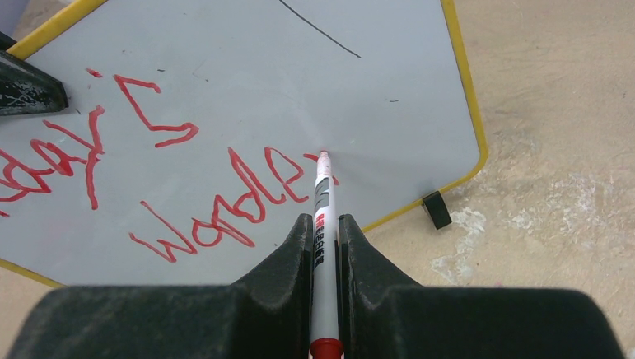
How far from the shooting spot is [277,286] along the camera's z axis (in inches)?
3.23

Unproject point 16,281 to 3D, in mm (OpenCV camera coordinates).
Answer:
(-350, 119, 425)

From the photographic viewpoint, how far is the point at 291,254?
0.106 meters

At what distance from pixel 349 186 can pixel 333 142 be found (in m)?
0.038

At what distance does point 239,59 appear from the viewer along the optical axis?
0.169 m

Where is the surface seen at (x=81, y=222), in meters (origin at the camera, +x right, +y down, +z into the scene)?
(-0.138, 0.025, 0.213)

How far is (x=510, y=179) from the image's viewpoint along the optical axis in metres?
0.262

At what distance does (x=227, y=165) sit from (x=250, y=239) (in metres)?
0.066

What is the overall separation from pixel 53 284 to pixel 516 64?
38.3 centimetres

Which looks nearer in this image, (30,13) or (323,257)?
(323,257)

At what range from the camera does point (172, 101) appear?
176mm

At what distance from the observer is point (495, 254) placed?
0.817 feet

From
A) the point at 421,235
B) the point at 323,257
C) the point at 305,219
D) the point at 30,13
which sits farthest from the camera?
the point at 30,13

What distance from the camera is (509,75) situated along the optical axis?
0.290 metres

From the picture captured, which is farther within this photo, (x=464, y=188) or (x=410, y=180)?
(x=464, y=188)

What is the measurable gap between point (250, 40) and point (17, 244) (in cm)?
18.4

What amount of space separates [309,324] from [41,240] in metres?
0.202

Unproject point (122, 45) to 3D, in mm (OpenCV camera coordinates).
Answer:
(-83, -57, 156)

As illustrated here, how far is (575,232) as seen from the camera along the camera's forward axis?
0.235 m

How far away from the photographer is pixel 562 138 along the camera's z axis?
25.8 centimetres

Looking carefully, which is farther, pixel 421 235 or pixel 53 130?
pixel 421 235

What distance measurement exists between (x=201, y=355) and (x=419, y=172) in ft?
0.722

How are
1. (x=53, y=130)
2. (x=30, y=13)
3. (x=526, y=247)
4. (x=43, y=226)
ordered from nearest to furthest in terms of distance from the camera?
(x=53, y=130) → (x=43, y=226) → (x=526, y=247) → (x=30, y=13)
